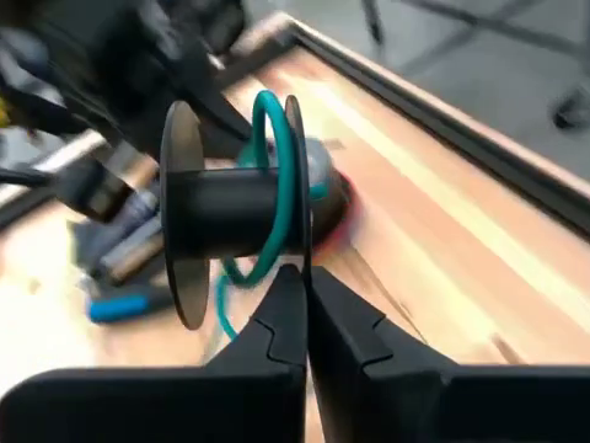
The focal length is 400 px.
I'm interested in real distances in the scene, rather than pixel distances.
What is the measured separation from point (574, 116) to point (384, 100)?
1161 mm

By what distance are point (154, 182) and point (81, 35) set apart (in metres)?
0.390

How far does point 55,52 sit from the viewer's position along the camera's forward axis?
0.215 meters

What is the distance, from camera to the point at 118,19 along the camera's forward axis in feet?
0.668

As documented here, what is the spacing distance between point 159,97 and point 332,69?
44.5cm

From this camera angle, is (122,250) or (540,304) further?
(122,250)

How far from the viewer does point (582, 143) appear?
4.495ft

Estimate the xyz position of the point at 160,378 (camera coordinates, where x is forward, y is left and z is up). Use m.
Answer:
(0.033, 0.011, -0.013)

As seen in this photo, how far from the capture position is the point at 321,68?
2.108ft

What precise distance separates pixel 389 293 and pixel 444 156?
16.8cm

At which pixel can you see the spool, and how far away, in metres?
(232, 213), 0.114 metres

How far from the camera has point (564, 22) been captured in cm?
183.3

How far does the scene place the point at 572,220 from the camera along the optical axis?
0.324m

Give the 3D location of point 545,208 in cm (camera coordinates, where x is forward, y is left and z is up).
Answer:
(34.6, -20.6, 1.1)

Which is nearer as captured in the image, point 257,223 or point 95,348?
point 257,223

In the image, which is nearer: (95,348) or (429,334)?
(429,334)

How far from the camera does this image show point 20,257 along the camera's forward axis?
24.13 inches

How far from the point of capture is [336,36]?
2545 millimetres
